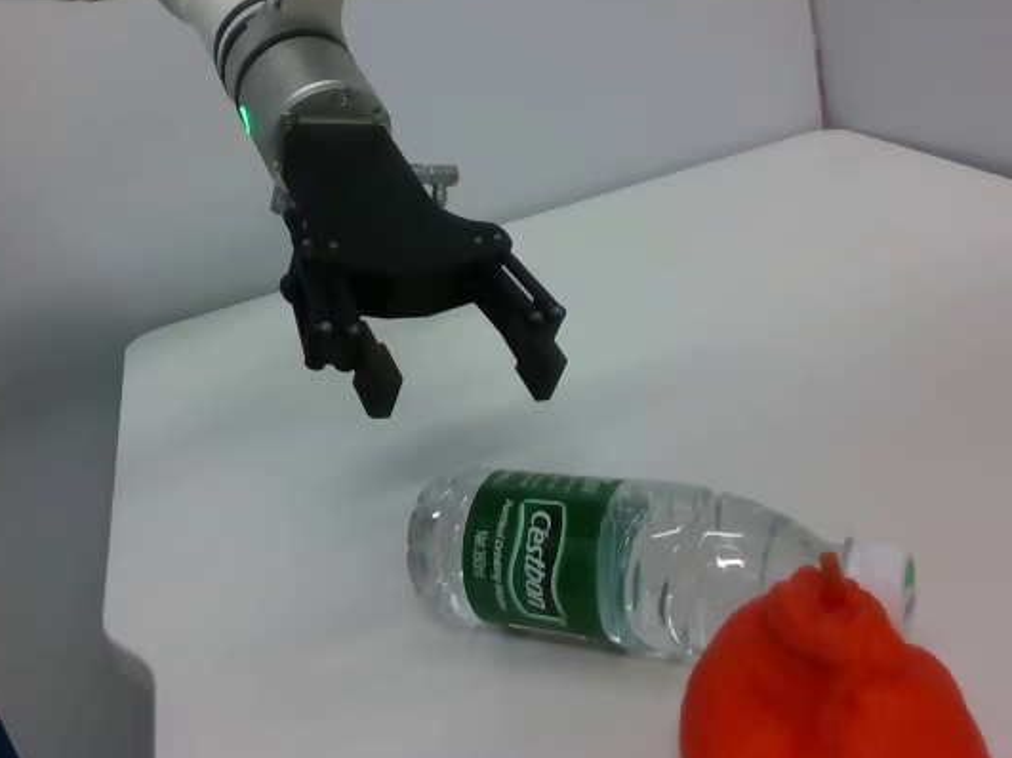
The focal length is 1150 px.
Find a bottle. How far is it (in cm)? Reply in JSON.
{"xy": [637, 566], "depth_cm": 39.9}
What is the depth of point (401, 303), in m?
0.423
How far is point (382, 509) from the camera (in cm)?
56.2
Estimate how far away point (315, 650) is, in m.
0.472
